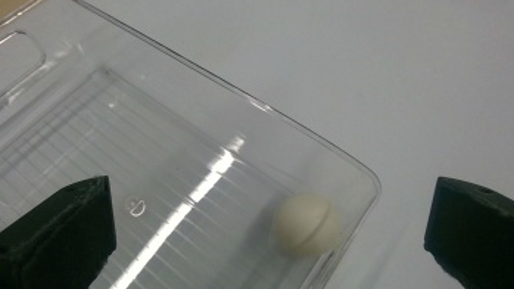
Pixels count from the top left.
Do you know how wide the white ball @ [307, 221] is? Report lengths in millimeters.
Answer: Best guess: 38 mm.
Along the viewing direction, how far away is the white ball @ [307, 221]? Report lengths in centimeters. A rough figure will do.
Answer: That's 18 cm.
